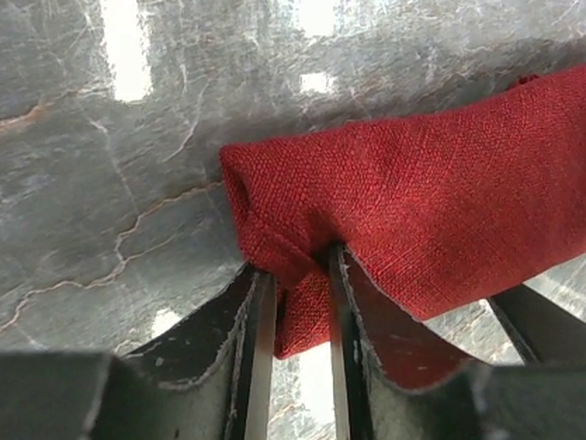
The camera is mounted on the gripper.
The photo places the surface at (x=181, y=118) at a depth of 4.9 inches.
The depth of the napkin at (x=468, y=189) is 6.2 inches.
From the viewpoint of this photo, the surface at (x=264, y=245) is 5.2 inches away.
